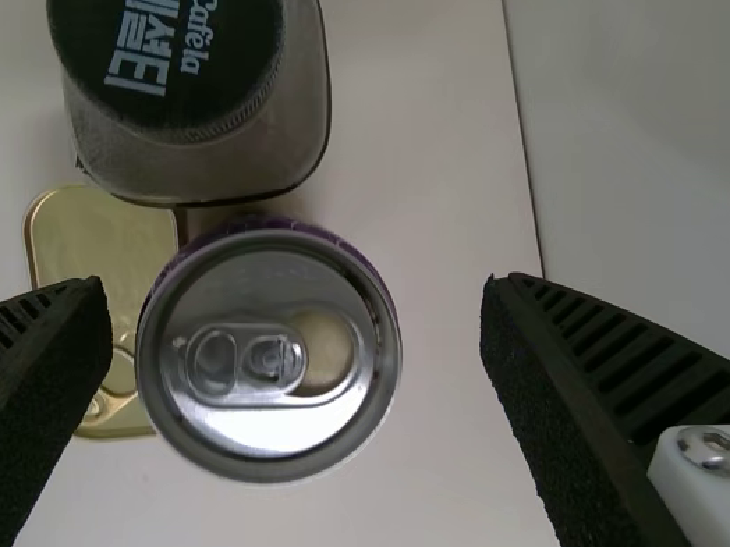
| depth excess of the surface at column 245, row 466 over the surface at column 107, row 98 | 29 mm |
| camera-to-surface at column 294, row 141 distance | 131 mm |
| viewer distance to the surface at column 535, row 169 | 275 mm |
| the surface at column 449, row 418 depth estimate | 289 mm |
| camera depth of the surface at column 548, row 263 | 285 mm |
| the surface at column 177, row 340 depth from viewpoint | 108 mm |
